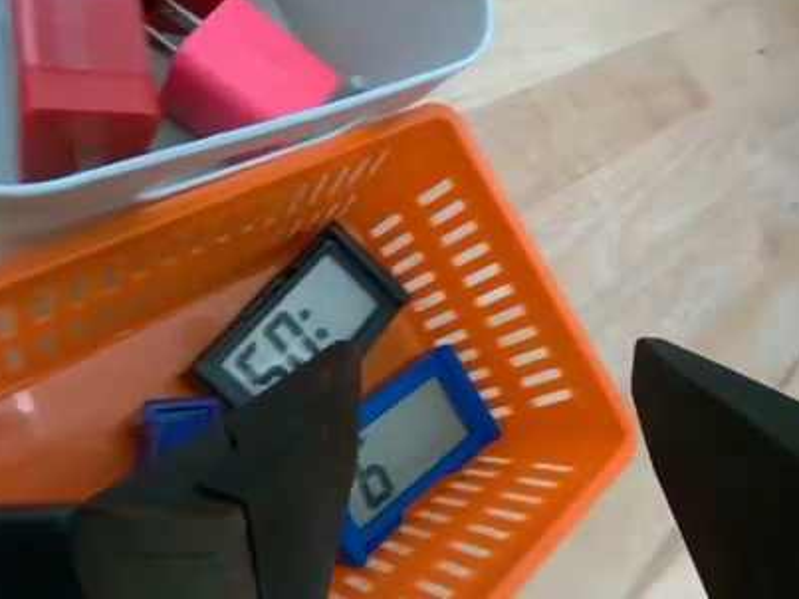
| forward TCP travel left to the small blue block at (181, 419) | 1.3 inches |
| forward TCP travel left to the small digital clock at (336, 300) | 3.3 inches |
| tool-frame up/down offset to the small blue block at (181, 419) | 1.4 inches down |
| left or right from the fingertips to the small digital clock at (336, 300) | Left |
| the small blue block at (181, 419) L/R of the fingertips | Left |
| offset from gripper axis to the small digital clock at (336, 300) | 1.6 inches to the left, 1.1 inches down |
